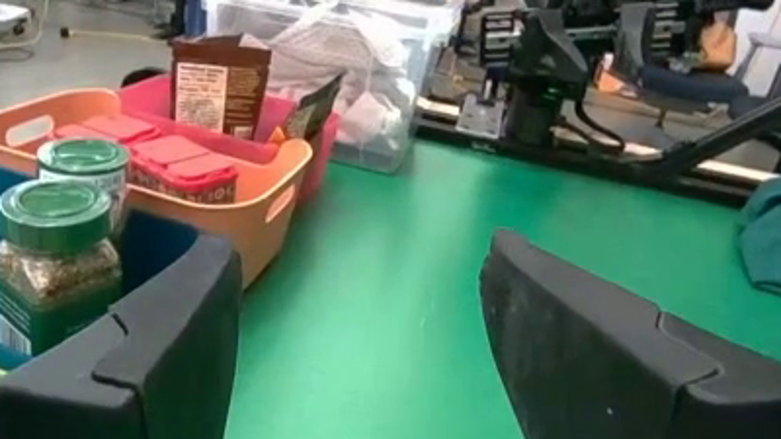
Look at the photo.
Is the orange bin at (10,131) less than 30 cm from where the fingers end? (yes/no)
No

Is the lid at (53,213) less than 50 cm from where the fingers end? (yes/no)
Yes

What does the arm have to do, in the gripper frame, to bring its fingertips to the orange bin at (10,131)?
Left by 22.2 cm, down by 8.6 cm, forward by 34.1 cm

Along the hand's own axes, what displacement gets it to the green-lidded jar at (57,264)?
Left by 11.6 cm, down by 8.4 cm, forward by 14.5 cm

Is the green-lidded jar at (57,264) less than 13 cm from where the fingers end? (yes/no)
No

